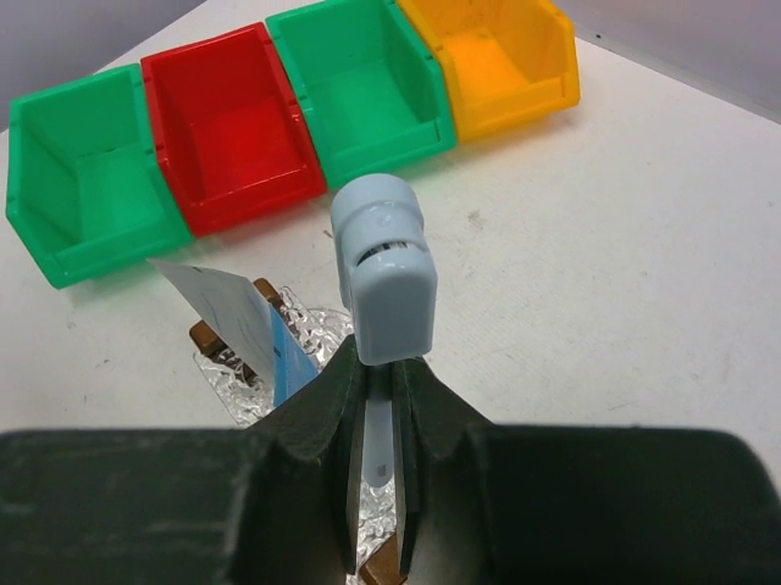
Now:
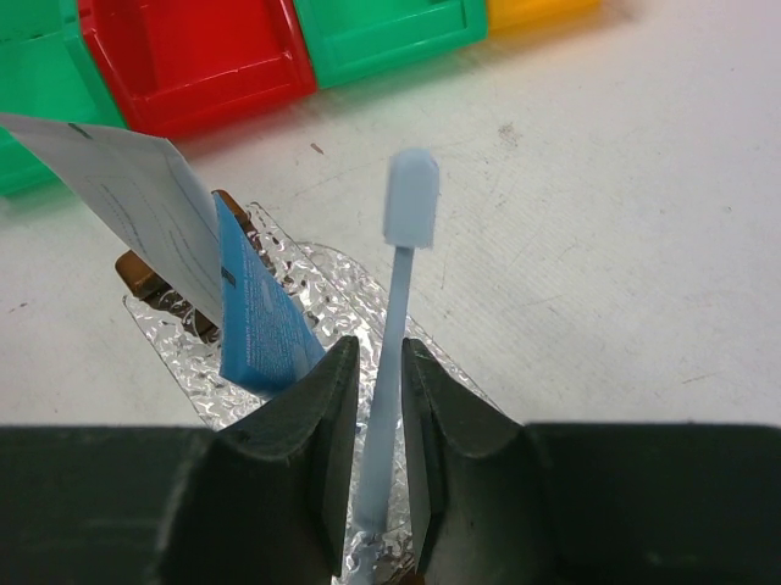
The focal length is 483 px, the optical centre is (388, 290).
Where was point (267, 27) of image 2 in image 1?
[288, 139]
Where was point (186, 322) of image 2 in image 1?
[237, 372]
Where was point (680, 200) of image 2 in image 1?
[608, 268]
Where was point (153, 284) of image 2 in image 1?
[215, 345]
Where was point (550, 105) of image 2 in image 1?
[508, 195]
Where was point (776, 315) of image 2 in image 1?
[680, 355]
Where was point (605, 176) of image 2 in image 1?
[550, 250]
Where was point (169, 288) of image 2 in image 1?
[226, 348]
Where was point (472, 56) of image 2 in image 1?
[448, 157]
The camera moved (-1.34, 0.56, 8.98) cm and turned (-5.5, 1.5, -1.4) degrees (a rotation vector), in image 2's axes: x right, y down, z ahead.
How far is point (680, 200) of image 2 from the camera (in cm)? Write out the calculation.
Same point in image 1: (608, 268)
Lens distortion: small
Corrected for the turn = (608, 268) rotated by (5.5, -1.5, 1.4) degrees = (596, 227)
Parallax in x = 596 - 680 = -84 px
Pixels from centre = 596 - 388 = 208 px
Depth = (focal length × move right - pixels from centre × move ahead) / parallax = (483 × (-1.34) - 208 × 8.98) / (-84) = (-647.22 - 1867.84) / (-84) = -2515.06 / (-84) = 29.9 cm
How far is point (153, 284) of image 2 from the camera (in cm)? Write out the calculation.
Same point in image 1: (215, 345)
Lens distortion: small
Corrected for the turn = (215, 345) rotated by (5.5, -1.5, 1.4) degrees = (201, 294)
Parallax in x = 201 - 153 = 48 px
Pixels from centre = 201 - 388 = -187 px
Depth = (focal length × move right - pixels from centre × move ahead) / parallax = (483 × (-1.34) - (-187) × 8.98) / 48 = (-647.22 - (-1679.26)) / 48 = 1032.04 / 48 = 21.5 cm
